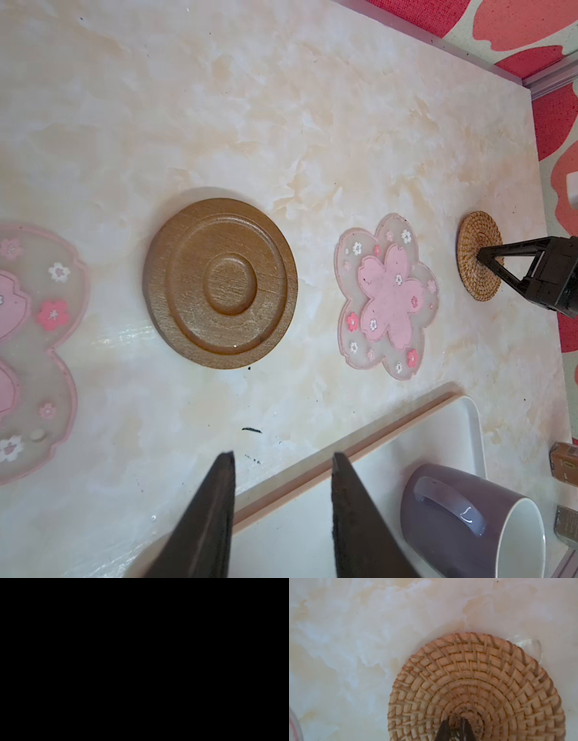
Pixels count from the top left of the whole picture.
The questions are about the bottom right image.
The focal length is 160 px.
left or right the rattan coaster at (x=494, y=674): right
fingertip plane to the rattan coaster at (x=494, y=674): 12 mm
